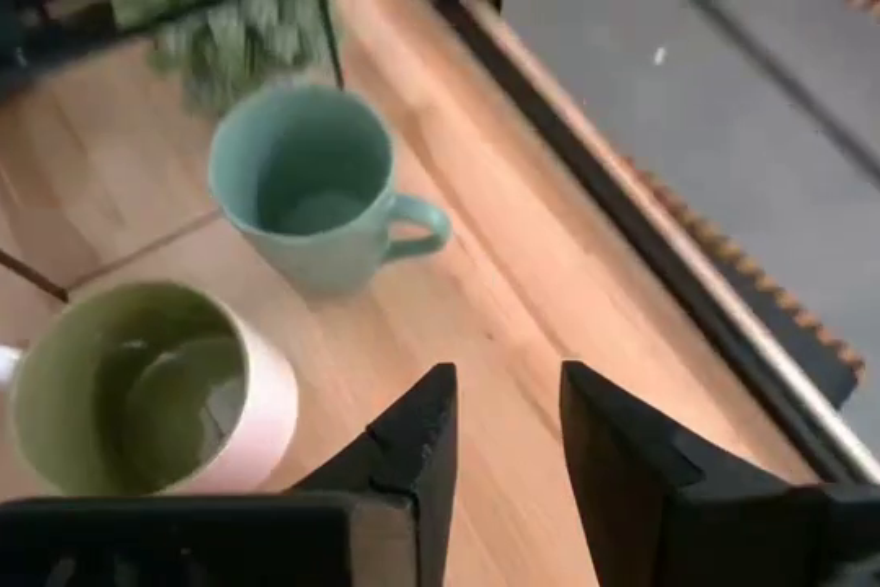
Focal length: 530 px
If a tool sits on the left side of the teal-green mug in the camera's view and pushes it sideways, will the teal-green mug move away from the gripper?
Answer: No
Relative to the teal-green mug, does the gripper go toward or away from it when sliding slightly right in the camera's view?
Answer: Away from
